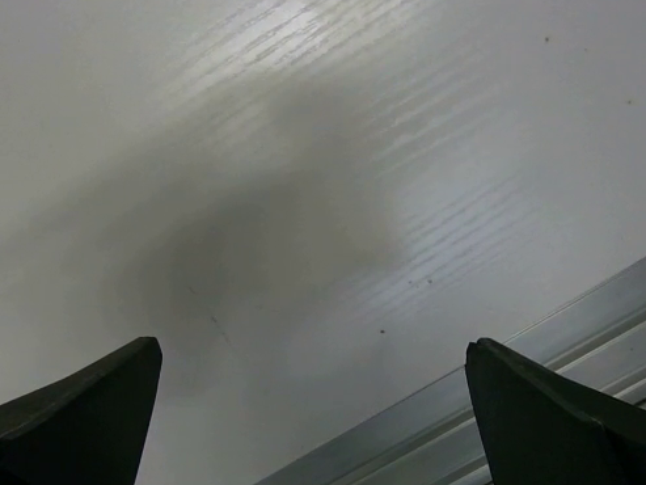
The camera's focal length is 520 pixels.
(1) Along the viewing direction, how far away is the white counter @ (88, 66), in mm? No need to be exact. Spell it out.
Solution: One hundred seventy-eight millimetres
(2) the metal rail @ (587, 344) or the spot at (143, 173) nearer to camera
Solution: The spot at (143, 173)
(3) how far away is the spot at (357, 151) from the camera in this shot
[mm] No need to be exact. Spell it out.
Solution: One hundred ninety millimetres
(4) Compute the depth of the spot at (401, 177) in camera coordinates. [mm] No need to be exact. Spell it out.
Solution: One hundred ninety-four millimetres
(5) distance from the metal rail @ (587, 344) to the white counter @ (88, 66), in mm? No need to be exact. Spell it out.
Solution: Two hundred twenty-nine millimetres
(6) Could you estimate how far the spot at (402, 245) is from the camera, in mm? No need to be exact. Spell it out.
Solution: Two hundred one millimetres
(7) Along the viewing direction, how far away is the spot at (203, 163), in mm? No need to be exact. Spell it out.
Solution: One hundred eighty-nine millimetres
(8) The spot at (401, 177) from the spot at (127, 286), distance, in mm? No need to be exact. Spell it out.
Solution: One hundred fourteen millimetres
